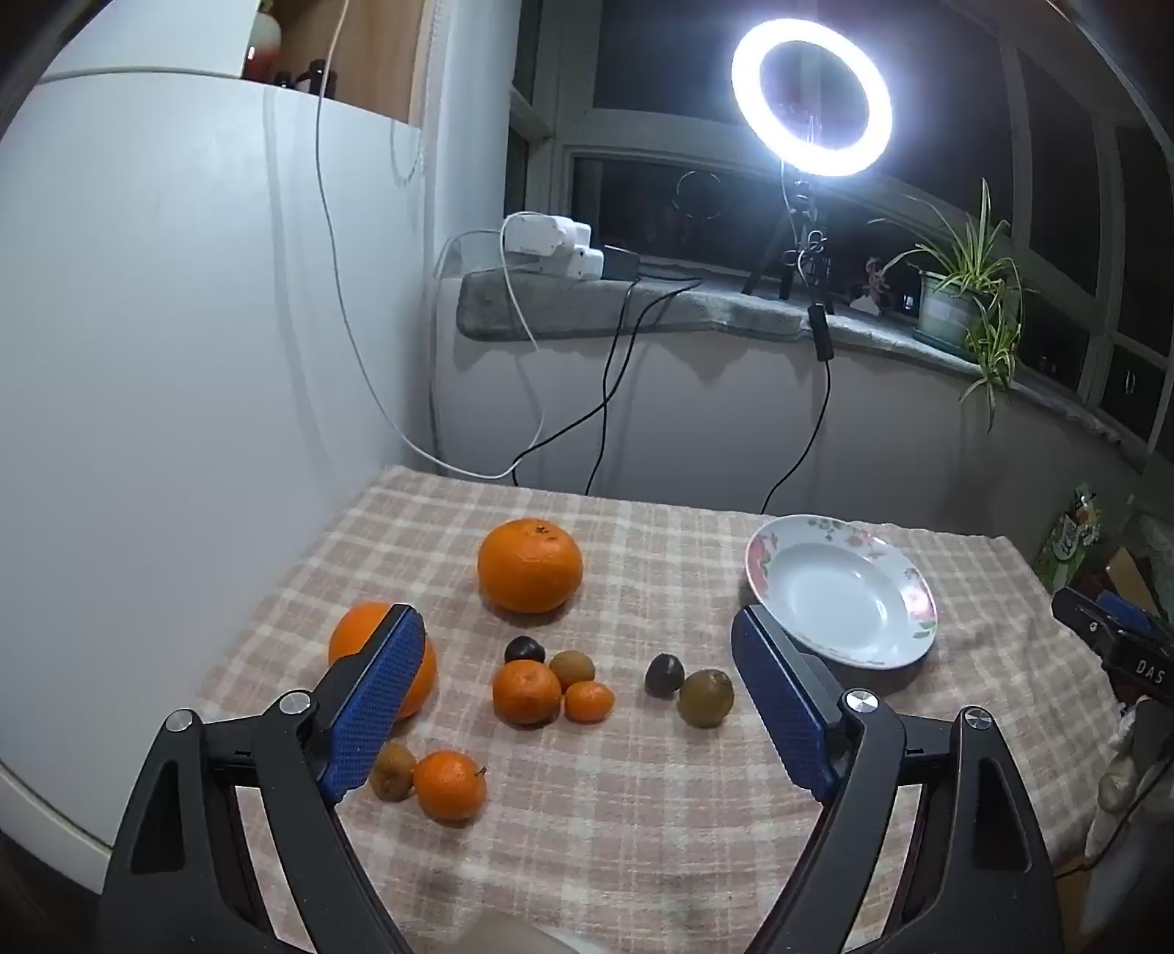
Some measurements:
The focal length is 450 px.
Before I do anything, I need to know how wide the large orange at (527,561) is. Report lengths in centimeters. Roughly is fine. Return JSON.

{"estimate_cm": 7}

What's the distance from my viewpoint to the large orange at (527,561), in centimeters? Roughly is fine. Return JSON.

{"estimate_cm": 30}

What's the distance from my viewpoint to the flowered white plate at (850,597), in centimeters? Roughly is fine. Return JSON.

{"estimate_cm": 33}

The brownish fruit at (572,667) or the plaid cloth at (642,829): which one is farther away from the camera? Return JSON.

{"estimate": "brownish fruit"}

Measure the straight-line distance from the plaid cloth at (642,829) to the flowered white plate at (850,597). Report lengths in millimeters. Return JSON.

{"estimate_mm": 262}

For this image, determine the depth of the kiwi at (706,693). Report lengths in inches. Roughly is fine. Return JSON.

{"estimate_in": 9}

